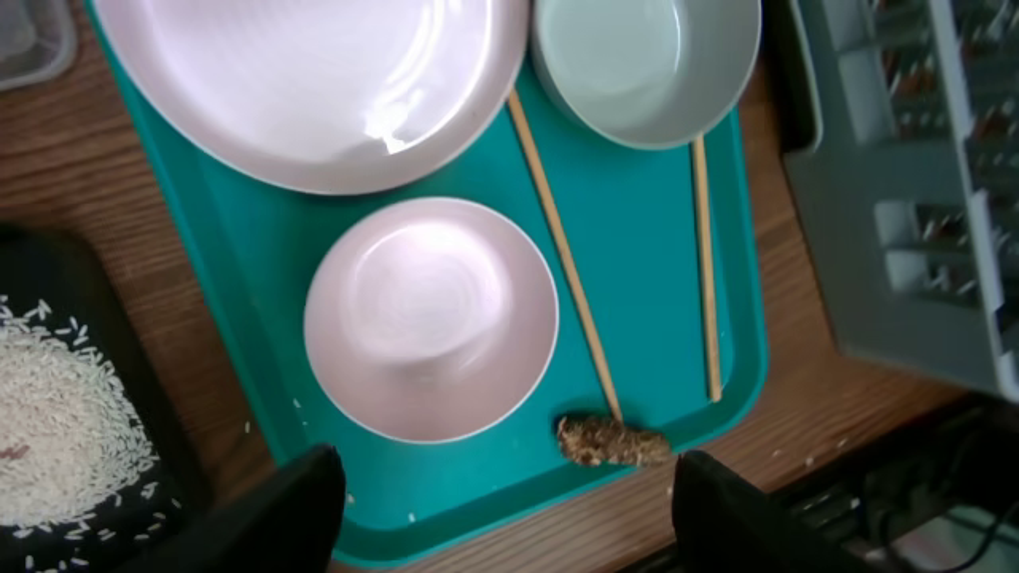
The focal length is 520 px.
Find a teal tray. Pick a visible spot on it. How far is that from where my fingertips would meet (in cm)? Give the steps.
Where the fingertips would meet: at (505, 471), depth ≈ 9.5 cm
Teal tray: at (260, 231), depth ≈ 25.8 cm
Ahead = object depth - fingertip depth = 25.8 - 9.5 = 16.3 cm
Right of the fingertips ≈ -12.5 cm
Down from the fingertips ≈ -6.2 cm
Straight-line distance = √(ahead² + right² + down²) = √(16.3² + (-12.5)² + (-6.2)²) = 21.5 cm
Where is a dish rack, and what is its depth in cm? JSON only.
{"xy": [897, 66], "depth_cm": 24.8}
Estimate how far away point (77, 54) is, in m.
0.227
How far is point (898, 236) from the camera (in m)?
0.291
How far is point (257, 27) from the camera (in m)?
0.237
